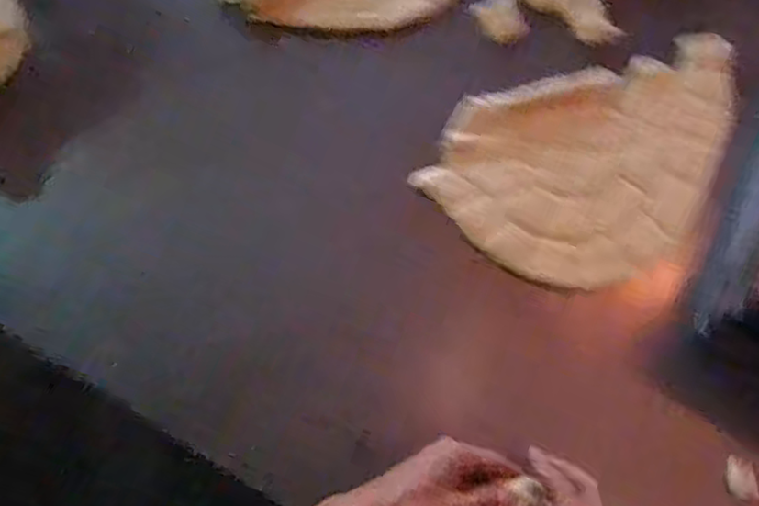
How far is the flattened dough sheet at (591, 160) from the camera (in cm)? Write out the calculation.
Edges: (409, 184), (735, 88)
Real size: about 34.8 cm
Apparent size = sqrt((735 - 409)^2 + (184 - 88)^2) = 340 px
Focal length: about 660 px
Distance from the camera = focal length * real size / apparent size = 660 * 34.8 / 340 = 67.6 cm
